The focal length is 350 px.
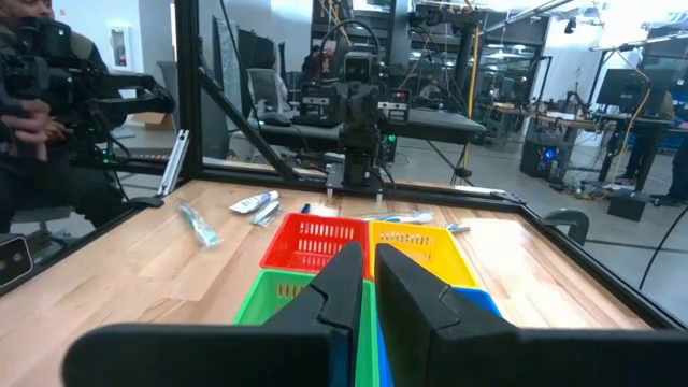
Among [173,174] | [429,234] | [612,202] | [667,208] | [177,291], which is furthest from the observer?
[667,208]

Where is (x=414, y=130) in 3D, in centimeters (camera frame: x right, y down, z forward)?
(22.5, -20.4, 110.1)

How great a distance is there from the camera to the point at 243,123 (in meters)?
0.727

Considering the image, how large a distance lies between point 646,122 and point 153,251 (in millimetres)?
4613

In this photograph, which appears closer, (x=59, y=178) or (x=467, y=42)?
(x=59, y=178)

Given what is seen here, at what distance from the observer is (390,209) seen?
0.716m

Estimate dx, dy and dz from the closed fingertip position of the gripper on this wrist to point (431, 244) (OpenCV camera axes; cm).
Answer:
(11.4, 5.0, 38.1)

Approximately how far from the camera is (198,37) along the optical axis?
26.84 inches

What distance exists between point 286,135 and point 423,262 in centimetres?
76.0

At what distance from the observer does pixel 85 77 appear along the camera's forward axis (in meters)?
0.695

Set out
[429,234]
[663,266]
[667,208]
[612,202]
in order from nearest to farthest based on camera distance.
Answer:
[429,234]
[663,266]
[612,202]
[667,208]

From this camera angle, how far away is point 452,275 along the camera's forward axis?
0.426 metres

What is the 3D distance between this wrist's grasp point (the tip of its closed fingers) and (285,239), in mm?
355

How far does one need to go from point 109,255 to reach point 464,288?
0.437m

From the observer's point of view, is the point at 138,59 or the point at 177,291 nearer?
the point at 177,291

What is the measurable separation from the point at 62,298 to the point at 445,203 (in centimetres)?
66.5

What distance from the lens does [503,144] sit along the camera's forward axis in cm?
496.1

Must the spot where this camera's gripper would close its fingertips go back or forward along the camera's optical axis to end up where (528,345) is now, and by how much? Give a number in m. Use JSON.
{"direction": "back", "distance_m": 0.073}

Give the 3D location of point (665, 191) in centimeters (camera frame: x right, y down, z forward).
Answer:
(346.1, -3.9, 370.8)

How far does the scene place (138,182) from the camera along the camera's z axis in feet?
2.641

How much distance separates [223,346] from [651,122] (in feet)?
15.570

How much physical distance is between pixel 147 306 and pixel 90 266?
121 mm

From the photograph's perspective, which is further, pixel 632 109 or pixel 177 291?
pixel 632 109

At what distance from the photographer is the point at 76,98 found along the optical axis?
27.89 inches

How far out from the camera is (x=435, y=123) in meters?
1.120

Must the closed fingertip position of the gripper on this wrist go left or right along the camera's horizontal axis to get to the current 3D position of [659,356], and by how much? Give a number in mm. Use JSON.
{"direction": "right", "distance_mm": 21}

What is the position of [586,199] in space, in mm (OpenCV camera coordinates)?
(2749, 44, 3912)
